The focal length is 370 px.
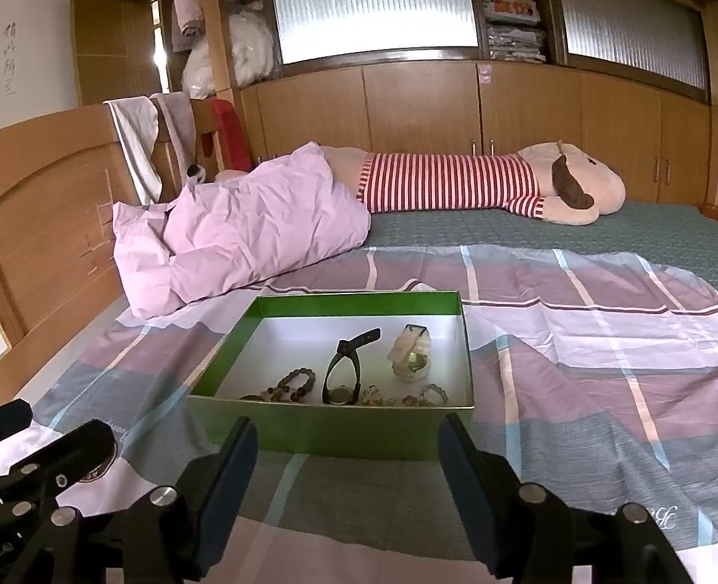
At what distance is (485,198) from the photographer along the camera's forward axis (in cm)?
100.2

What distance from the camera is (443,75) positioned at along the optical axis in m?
1.087

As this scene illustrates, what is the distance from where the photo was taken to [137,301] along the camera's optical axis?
627 mm

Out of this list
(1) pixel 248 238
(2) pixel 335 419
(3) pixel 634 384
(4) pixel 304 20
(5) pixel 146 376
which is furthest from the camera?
(4) pixel 304 20

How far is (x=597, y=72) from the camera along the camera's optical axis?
96.5 cm

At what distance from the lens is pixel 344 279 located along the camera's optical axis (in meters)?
0.703

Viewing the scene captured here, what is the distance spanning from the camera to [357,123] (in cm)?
120.7

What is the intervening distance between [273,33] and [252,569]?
1.524m

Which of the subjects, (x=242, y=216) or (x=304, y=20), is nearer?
(x=242, y=216)

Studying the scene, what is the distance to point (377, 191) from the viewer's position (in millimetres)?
1047

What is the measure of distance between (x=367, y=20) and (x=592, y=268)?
112.2 cm

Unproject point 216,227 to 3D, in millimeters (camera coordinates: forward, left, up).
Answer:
(709, 286, 134)

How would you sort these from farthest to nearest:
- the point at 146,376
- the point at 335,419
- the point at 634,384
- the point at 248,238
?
the point at 248,238, the point at 146,376, the point at 634,384, the point at 335,419

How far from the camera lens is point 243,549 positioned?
9.92 inches

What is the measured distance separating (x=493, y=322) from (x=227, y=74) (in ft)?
3.966

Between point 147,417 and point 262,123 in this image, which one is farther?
point 262,123

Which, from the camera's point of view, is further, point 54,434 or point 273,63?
point 273,63

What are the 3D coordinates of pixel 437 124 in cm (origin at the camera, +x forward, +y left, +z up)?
(116.8, -26.8, 57.7)

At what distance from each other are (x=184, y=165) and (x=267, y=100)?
480mm

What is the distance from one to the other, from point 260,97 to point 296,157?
1.807 ft

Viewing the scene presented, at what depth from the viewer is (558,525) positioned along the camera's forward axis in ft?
0.200

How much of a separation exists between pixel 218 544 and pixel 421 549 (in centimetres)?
23.9

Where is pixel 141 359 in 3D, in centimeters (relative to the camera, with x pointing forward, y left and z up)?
(52.5, 35.3, -10.2)
